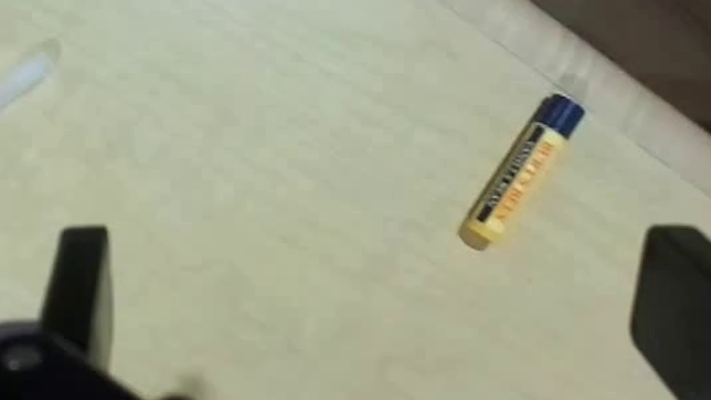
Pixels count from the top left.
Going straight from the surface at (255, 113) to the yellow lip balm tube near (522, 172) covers 11.6 centimetres.
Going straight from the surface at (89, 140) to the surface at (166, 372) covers 10.5 centimetres.
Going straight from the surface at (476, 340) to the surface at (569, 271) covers 5.1 centimetres.
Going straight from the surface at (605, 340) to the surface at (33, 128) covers 26.9 centimetres.
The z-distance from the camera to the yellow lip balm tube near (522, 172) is 42.8 centimetres.
